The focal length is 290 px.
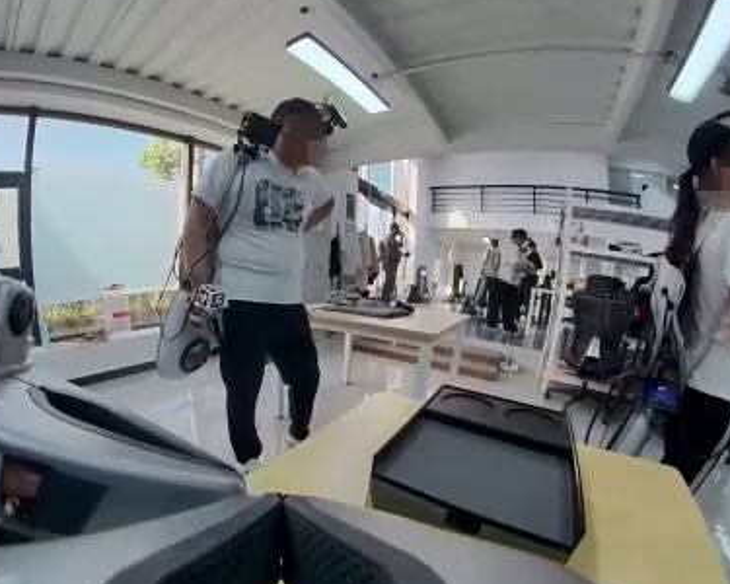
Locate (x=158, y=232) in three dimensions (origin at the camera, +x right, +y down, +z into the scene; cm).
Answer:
(-1011.1, -347.5, 1272.2)

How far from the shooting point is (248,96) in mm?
13372

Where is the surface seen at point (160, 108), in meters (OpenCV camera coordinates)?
(-8.876, -9.360, 11.201)

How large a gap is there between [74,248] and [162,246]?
14.287 feet

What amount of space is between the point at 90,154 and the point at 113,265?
5518 mm

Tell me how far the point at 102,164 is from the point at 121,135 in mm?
1884

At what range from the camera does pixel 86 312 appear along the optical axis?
955.1cm

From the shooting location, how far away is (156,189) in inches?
495.22

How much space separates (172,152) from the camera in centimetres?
1321.7

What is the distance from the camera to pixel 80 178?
9.34m

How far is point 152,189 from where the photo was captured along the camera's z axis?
1239.9 cm

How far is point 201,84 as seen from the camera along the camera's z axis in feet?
38.48

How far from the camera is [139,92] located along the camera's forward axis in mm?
9860

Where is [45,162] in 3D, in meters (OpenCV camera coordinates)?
(-12.921, -6.655, 7.929)

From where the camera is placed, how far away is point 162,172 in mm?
12790
